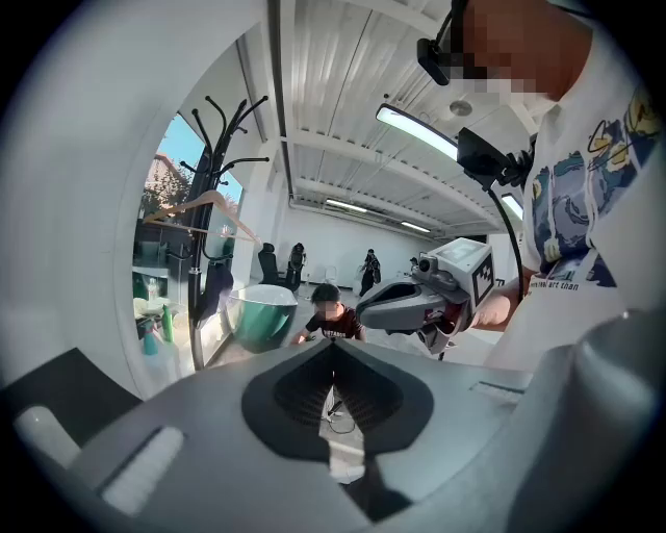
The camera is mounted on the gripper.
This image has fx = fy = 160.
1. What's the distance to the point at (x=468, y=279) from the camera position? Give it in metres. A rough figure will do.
0.15 m
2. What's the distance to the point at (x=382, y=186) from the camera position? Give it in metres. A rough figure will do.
3.11 m
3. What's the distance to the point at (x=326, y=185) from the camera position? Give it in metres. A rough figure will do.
3.52 m
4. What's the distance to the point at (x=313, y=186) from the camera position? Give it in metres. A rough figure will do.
3.49 m
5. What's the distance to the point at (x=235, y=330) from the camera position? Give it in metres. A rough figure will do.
1.24 m
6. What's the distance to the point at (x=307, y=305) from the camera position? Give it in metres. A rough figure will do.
3.17 m
